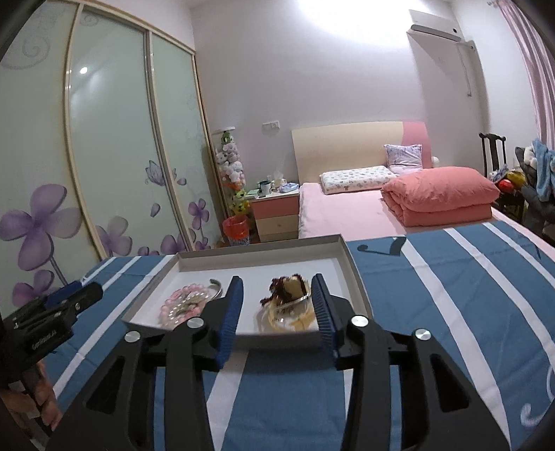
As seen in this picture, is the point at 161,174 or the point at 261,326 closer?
the point at 261,326

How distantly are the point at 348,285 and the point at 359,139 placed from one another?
1999 millimetres

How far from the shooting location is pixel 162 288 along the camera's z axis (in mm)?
340

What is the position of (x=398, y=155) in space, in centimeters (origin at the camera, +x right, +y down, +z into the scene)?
(117.1, -67.8, 179.6)

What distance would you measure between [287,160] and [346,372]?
2148 mm

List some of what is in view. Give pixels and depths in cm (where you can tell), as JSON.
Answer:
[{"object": "shallow grey tray", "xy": [260, 249], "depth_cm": 39.3}, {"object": "silver bangle", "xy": [216, 285]}, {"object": "pink bead bracelet", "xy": [178, 301]}]

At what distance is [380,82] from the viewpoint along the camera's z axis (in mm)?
1704

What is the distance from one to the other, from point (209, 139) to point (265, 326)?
227.5 centimetres

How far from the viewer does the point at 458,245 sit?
11.77 inches

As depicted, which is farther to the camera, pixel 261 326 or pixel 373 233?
pixel 373 233

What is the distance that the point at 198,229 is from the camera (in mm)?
1834

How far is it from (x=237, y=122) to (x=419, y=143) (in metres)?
1.924

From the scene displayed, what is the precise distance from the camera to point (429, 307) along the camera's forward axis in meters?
0.207

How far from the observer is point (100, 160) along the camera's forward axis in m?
0.844

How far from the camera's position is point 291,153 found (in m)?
2.122

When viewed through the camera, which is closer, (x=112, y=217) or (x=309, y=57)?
(x=112, y=217)

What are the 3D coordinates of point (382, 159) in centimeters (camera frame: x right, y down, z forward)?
(105.1, -65.8, 192.8)

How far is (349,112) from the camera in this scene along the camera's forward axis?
1885mm
